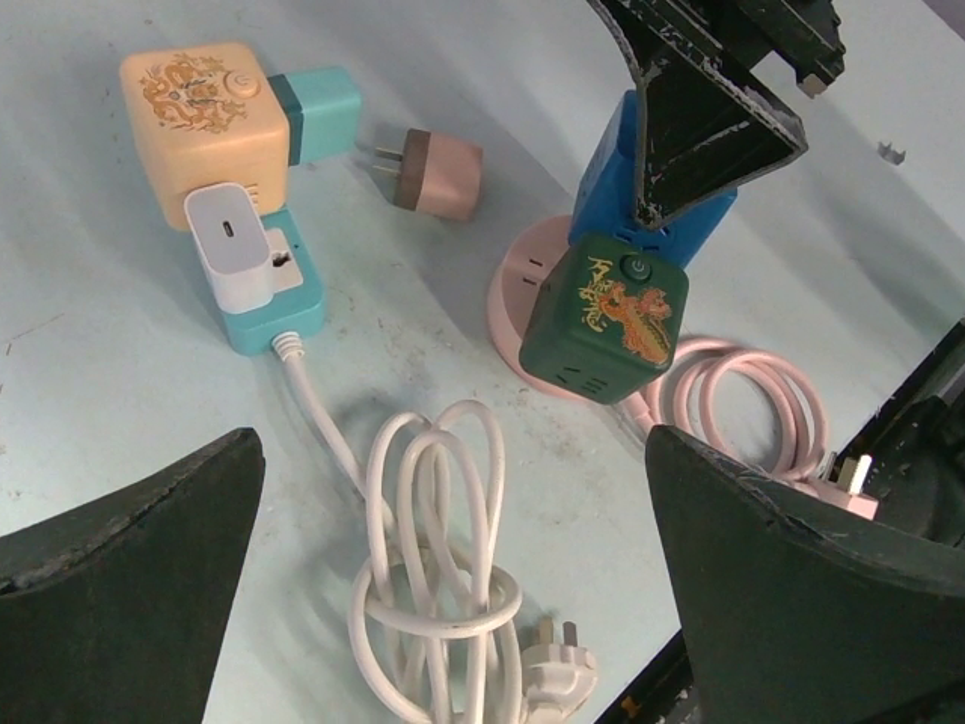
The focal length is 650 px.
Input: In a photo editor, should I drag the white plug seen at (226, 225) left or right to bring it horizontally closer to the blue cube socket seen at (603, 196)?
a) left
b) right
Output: b) right
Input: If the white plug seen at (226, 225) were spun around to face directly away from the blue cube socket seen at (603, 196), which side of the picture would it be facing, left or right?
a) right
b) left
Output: b) left
